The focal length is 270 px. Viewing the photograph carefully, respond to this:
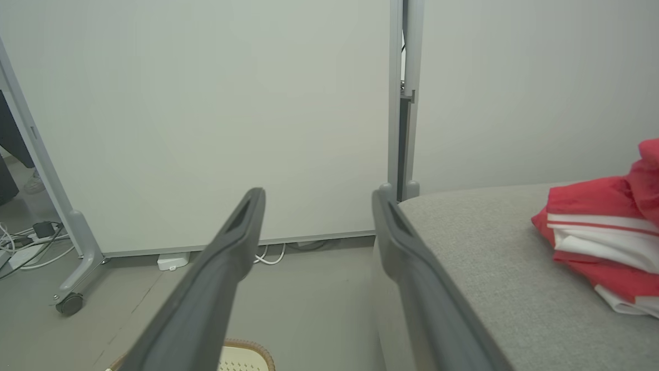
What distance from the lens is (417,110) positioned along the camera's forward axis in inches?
29.16

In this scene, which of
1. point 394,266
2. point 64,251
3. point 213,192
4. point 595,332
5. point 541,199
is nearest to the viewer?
point 394,266

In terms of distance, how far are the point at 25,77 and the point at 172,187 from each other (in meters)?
0.461

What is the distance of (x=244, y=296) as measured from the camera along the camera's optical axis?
2.561 ft

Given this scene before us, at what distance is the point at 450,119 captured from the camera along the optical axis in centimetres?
75.6

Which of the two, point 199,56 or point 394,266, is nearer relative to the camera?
point 394,266

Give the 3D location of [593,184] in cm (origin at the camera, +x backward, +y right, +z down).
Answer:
(-28.2, 27.7, -0.1)

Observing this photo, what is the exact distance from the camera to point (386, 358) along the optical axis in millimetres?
434

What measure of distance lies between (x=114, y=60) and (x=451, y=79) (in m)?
0.857

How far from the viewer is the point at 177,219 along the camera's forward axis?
2.753 ft

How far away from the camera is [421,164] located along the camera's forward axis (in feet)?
2.661

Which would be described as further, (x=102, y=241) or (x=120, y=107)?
(x=102, y=241)

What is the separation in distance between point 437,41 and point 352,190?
449 millimetres

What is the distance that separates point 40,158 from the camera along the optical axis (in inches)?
28.53

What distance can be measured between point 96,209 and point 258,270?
1.777ft

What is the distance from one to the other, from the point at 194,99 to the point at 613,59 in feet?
3.665

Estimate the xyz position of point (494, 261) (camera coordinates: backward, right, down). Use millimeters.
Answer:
(-326, 196, 90)

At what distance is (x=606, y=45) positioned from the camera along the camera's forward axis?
684 millimetres

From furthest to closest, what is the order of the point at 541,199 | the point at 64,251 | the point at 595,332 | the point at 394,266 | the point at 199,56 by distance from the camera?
1. the point at 64,251
2. the point at 199,56
3. the point at 541,199
4. the point at 595,332
5. the point at 394,266

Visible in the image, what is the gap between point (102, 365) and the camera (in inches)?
23.63

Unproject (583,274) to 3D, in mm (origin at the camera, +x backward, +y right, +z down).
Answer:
(-279, 264, 93)

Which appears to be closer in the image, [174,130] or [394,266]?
[394,266]

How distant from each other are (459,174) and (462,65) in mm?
312
